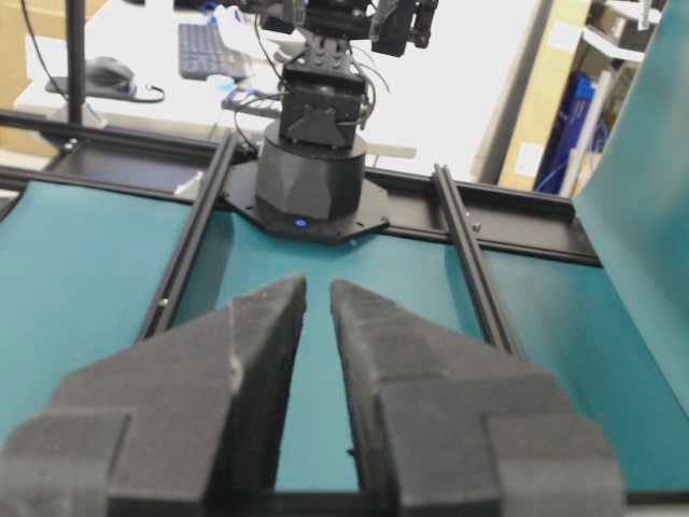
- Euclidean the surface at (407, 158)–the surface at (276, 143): 51.3 cm.
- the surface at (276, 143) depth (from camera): 75.7 cm.
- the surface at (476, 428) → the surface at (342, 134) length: 68.5 cm.
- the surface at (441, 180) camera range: 95.0 cm.
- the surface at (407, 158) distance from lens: 123.2 cm.
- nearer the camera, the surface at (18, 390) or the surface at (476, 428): The surface at (476, 428).
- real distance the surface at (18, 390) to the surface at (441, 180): 60.7 cm.
